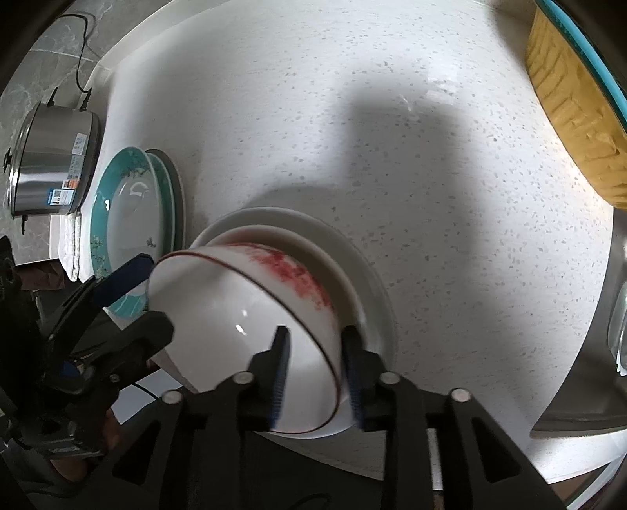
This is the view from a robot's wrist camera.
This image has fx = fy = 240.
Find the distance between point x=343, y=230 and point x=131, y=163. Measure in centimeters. 28
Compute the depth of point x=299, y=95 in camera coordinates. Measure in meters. 0.17
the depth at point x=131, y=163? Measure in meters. 0.22
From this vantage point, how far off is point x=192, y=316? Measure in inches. 5
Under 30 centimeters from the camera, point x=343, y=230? Yes
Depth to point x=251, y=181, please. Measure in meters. 0.20
